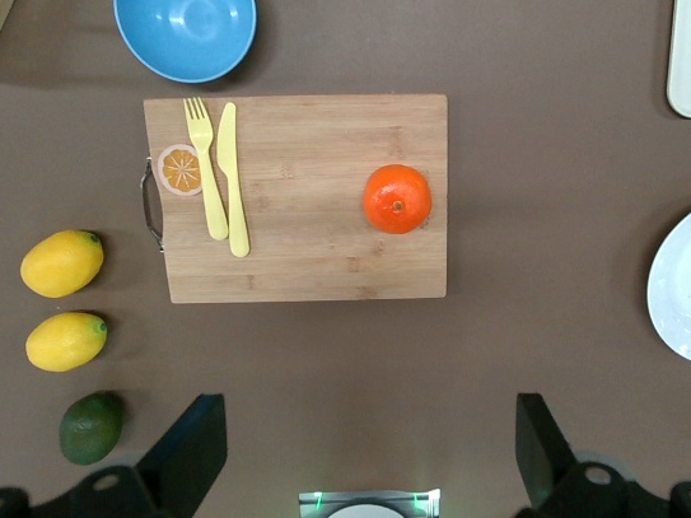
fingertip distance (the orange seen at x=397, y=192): 34.9 centimeters
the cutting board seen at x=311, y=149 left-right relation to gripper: left
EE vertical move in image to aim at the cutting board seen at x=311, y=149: up
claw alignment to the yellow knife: left 18.4 centimeters, up 10.8 centimeters
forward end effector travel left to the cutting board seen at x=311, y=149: 39.1 centimeters
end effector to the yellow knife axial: 38.3 centimeters
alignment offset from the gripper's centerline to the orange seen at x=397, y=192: right 0.3 centimeters, up 5.8 centimeters
